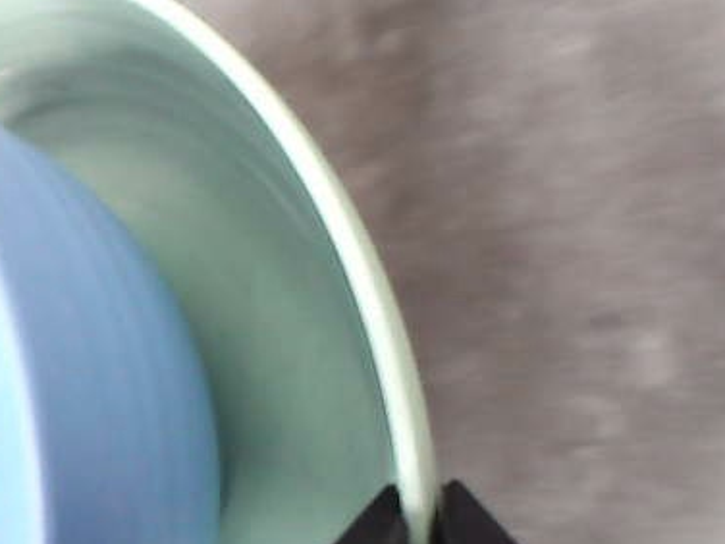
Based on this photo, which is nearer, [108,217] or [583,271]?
[108,217]

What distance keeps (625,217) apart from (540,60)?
0.050 m

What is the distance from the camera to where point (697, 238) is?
0.195m

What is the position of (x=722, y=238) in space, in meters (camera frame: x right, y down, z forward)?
(0.081, -0.008, 0.192)

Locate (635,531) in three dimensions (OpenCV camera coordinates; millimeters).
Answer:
(60, 57, 187)

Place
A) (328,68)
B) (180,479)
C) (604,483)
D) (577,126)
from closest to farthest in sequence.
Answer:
(180,479), (604,483), (577,126), (328,68)

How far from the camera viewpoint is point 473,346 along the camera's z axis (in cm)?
21.7

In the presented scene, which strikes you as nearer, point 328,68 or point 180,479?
point 180,479

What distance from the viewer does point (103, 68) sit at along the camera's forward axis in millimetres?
181

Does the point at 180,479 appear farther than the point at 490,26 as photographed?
No

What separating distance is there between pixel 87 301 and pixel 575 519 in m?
0.116

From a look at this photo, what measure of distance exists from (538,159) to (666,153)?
0.032 meters

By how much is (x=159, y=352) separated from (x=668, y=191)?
0.120 m

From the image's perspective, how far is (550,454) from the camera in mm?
201

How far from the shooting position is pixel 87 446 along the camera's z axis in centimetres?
14.6

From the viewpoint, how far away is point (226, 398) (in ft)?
0.625

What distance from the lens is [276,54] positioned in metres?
0.274

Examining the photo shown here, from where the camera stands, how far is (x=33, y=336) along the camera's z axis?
14.5 cm

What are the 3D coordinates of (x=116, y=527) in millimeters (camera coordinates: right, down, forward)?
(-41, 43, 148)

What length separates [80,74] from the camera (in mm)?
184

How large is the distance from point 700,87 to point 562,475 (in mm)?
97

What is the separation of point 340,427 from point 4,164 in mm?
75

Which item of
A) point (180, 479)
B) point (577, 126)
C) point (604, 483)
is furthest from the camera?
point (577, 126)
